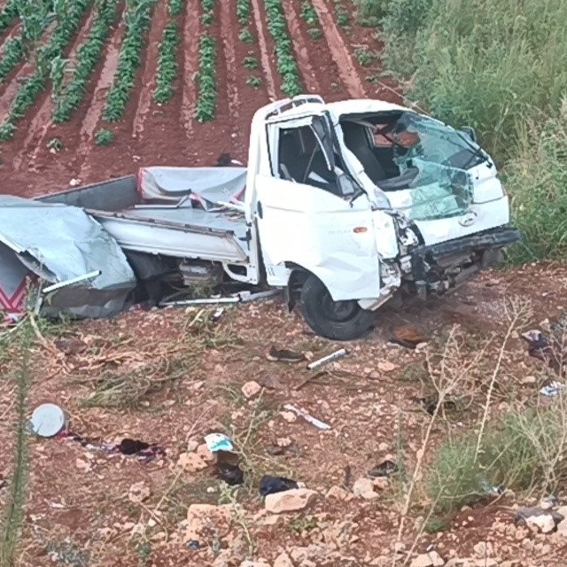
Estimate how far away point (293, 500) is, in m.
5.316
